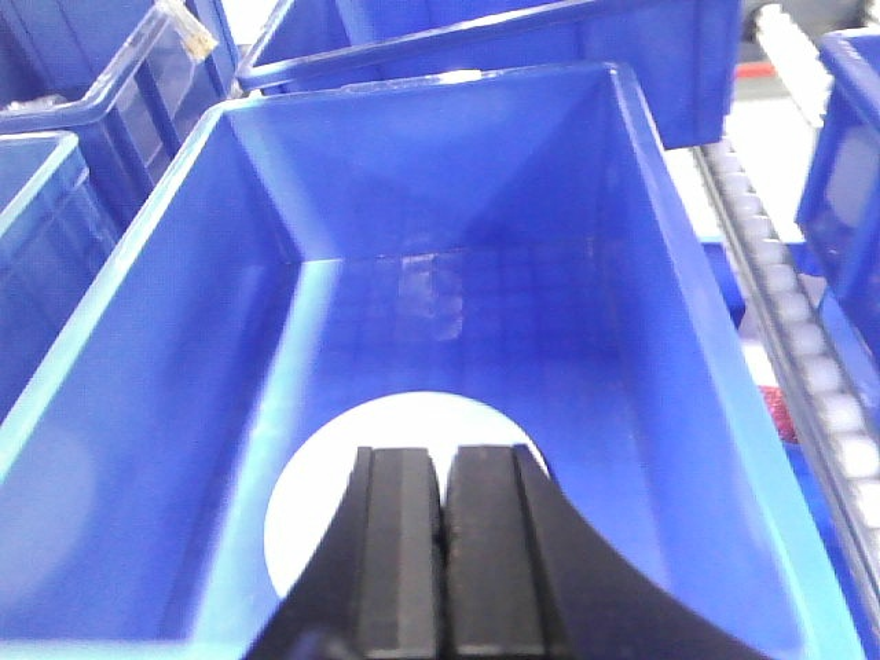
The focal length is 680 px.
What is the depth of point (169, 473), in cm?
44.3
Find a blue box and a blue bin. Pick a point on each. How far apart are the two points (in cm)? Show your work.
Blue box: at (102, 81), depth ≈ 63.7 cm
Blue bin: at (481, 239), depth ≈ 65.1 cm
Offset in the image plane ≈ 38.3 cm
Depth offset = 65.1 − 63.7 = 1.4 cm
Distance = √(offset in the image plane² + depth offset²) = √(38.3² + 1.4²) = 38.3 cm
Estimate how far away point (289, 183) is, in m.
0.630
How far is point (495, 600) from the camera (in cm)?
7.8
